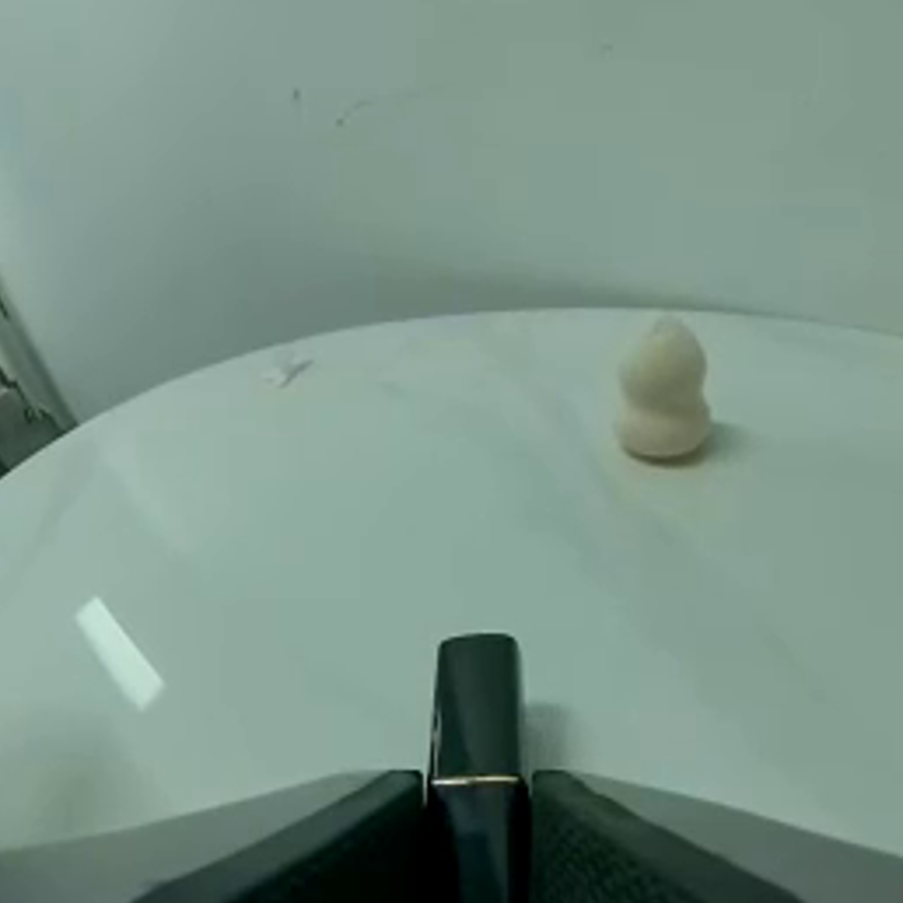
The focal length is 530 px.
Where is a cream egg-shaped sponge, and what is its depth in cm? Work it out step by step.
Pixel: (663, 386)
Opposite edges: (653, 324), (667, 463)
Span in pixels = √((667 - 653)² + (463 - 324)²) = 140 px
True span ≈ 5.6 cm
Depth = focal length · true span / span in pixels = 530 · 5.6 / 140 = 21.2 cm
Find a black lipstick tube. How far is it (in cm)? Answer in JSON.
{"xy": [474, 852], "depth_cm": 10.2}
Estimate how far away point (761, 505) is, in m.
0.182
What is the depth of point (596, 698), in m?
0.140
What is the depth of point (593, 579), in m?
0.174
